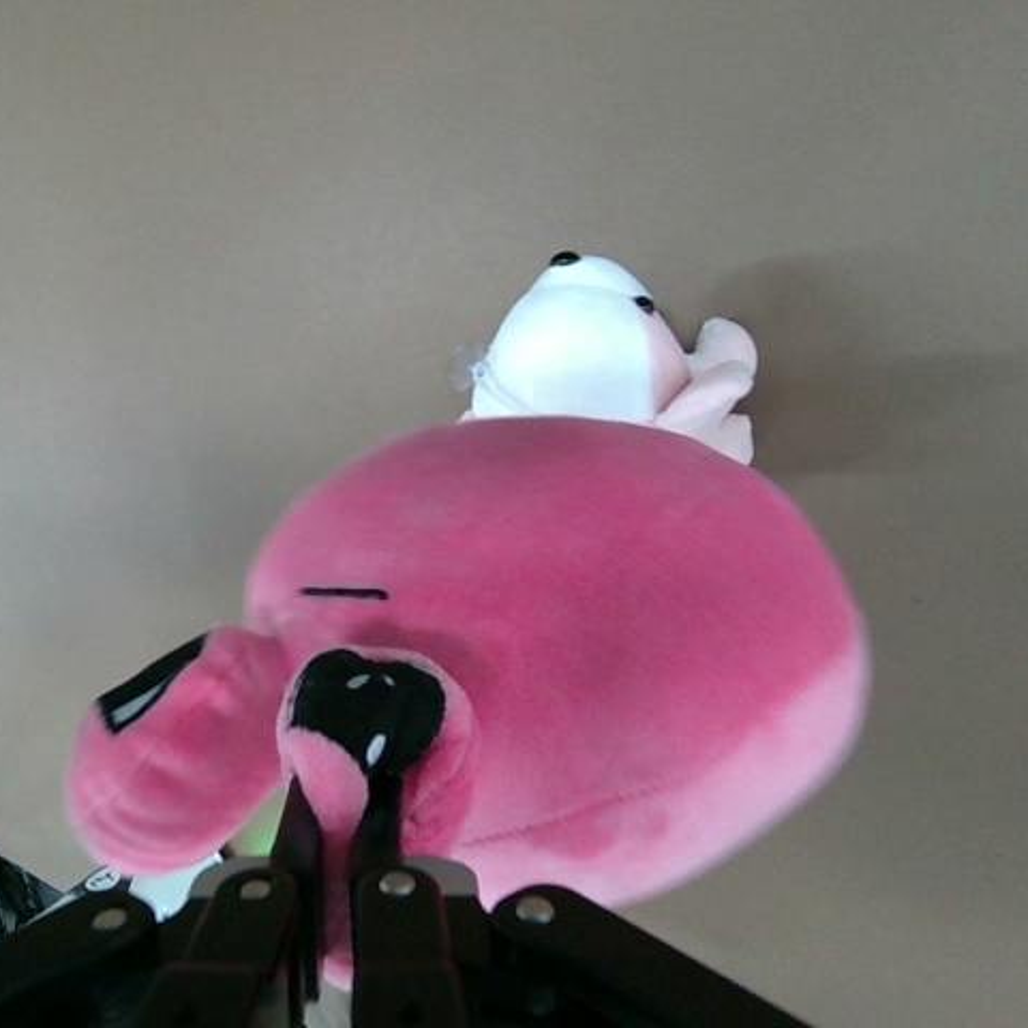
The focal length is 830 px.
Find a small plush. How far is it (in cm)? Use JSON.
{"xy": [583, 348], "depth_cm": 37.3}
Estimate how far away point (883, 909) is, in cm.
51.9
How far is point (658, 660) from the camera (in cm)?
17.2
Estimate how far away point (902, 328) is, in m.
0.430
